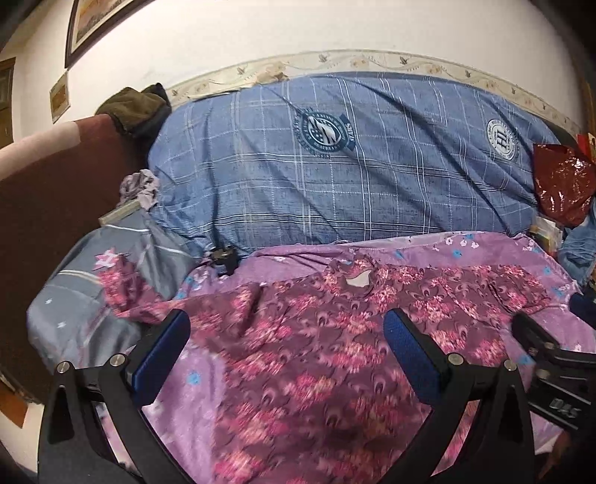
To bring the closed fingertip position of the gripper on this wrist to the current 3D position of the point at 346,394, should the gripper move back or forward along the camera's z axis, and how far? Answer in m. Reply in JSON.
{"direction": "forward", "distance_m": 0.107}

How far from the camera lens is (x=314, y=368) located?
286mm

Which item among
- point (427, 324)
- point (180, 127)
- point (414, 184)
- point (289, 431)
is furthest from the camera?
point (180, 127)

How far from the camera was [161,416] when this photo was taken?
0.219 meters

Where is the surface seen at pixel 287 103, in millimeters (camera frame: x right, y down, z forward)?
(-1, -350, 497)

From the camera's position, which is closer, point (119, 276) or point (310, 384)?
point (310, 384)

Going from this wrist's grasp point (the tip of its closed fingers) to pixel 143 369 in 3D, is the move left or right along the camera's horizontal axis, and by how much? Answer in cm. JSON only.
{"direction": "left", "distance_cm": 5.1}

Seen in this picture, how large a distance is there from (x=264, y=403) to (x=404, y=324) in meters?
0.247

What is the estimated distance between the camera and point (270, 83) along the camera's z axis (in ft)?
1.758

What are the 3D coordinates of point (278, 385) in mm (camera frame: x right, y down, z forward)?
(-12, 188, 266)

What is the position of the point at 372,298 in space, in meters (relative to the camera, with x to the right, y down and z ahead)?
(0.149, 0.094, 0.378)

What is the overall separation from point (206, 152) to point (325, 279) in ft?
1.431

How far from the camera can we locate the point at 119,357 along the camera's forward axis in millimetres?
62

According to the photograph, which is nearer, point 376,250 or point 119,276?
point 119,276

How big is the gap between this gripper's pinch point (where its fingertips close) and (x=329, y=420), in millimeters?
194

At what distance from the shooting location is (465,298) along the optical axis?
0.327 metres

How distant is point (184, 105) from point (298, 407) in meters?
0.803

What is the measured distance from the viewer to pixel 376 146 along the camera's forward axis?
1.576 feet

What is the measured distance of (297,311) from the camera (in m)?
0.387

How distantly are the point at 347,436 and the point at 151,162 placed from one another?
84.0 cm

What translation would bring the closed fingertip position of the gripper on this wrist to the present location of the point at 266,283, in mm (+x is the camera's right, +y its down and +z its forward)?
(-42, 45, 331)

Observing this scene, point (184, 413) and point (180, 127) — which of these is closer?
point (184, 413)

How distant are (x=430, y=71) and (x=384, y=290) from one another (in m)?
0.822

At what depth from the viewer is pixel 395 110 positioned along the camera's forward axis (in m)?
0.451

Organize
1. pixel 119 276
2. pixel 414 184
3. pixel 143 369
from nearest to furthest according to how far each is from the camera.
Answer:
pixel 143 369, pixel 119 276, pixel 414 184

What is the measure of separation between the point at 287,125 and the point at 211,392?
566 mm

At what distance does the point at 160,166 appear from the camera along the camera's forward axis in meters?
0.570
